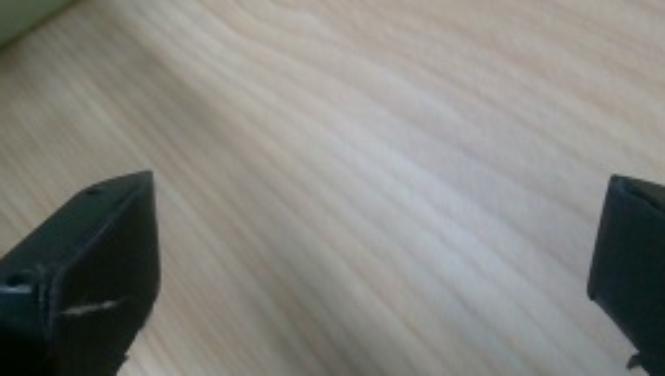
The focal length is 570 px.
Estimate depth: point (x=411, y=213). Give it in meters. As far as I can tell, point (x=411, y=213) is 0.154m from the camera.
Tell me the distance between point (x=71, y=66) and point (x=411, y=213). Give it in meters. Straight-line distance, point (x=71, y=66) to point (x=411, y=213): 0.144m.
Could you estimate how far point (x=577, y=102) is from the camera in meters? Point (x=577, y=102) sits 0.163m from the camera.
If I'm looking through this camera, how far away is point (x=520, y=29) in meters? Relative to the camera, point (x=520, y=29) sits at a depth of 0.181m.
